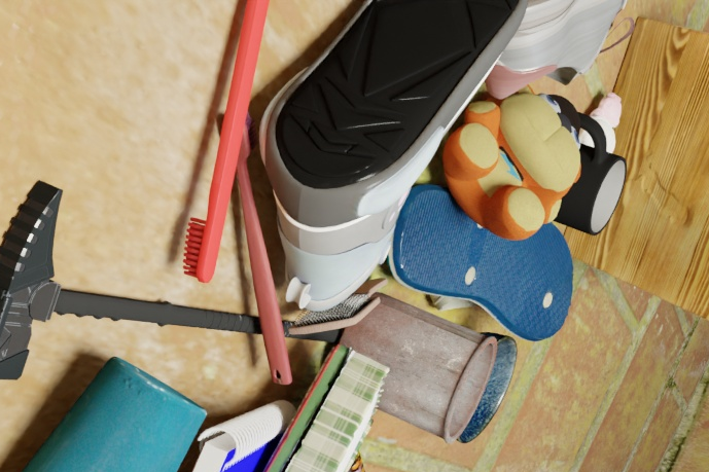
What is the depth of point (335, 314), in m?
0.674
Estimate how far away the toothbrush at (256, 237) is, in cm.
58.3
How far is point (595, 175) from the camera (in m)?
0.864
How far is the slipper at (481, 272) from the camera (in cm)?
85.3
